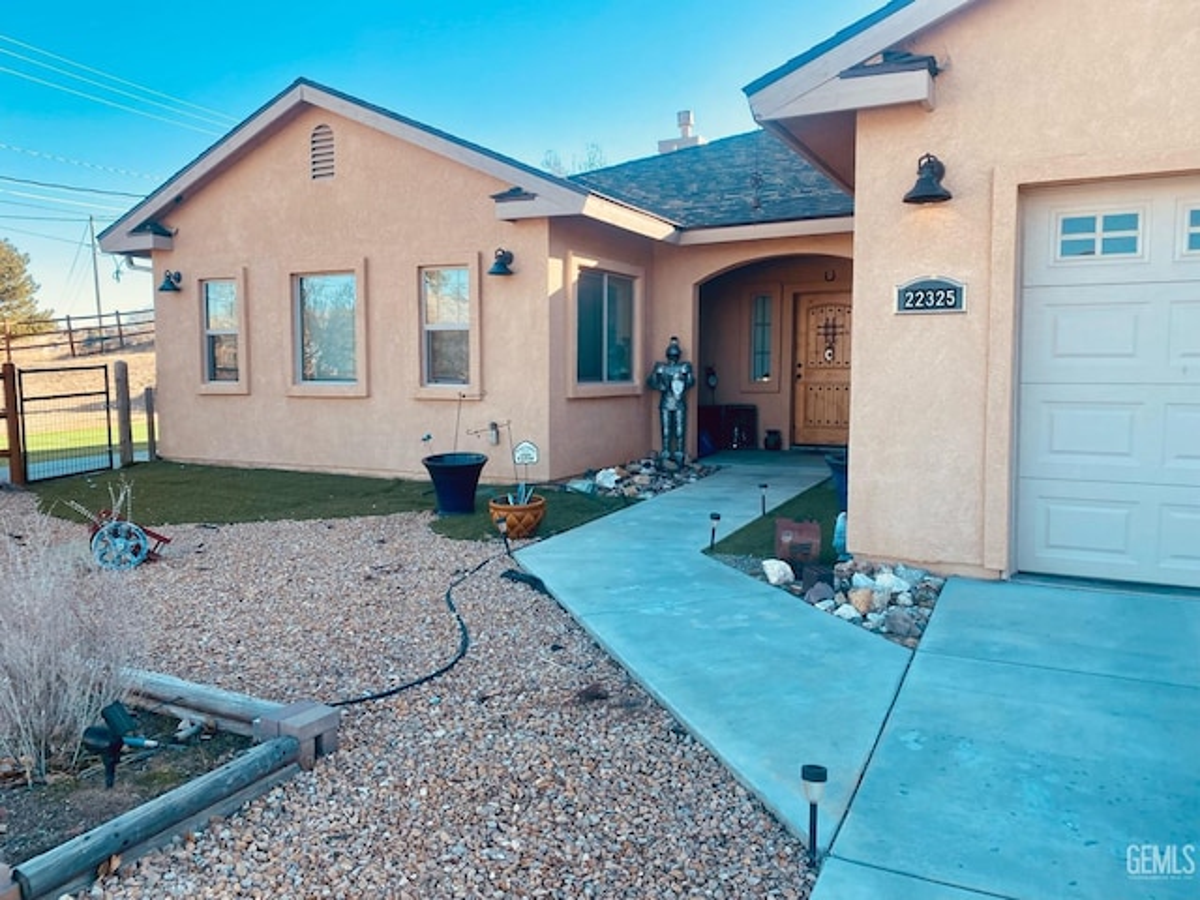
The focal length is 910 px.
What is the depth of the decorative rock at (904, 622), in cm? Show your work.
Edges: (884, 626), (918, 626)
Physical span: about 19.3 cm
Span in pixels = 918 - 884 = 34 px
Distance = focal length * physical span / span in pixels = 910 * 19.3 / 34 = 516.6 cm
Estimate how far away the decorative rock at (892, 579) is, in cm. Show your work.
Edges: (877, 573), (907, 591)
Physical span: about 22.3 cm
Span in pixels = sqrt((907 - 877)^2 + (591 - 573)^2) = 35 px
Distance = focal length * physical span / span in pixels = 910 * 22.3 / 35 = 579.8 cm
